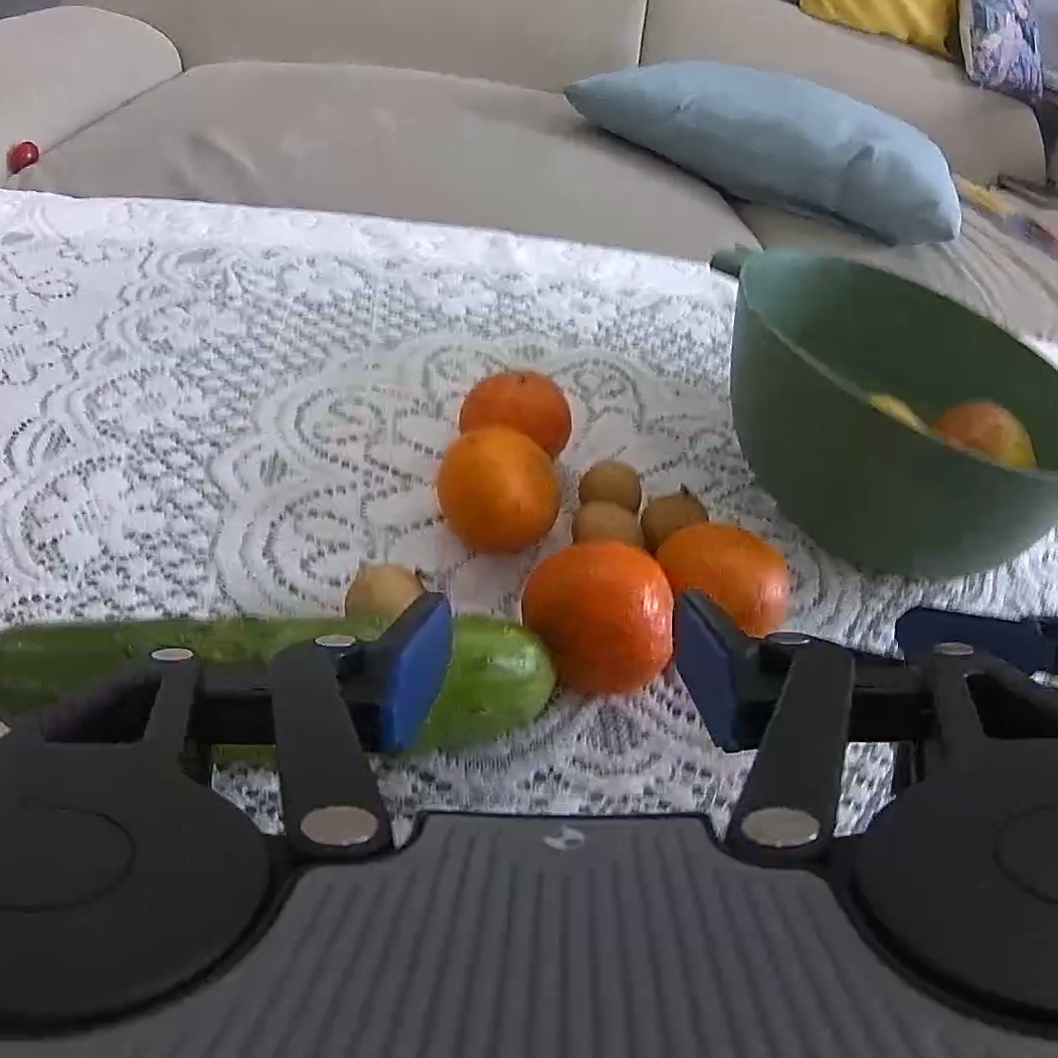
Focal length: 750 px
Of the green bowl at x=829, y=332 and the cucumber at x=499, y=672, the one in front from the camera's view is the cucumber.
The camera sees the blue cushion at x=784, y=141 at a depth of 72cm.
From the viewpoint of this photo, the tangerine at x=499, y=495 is 24cm away.
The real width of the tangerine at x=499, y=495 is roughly 4cm.
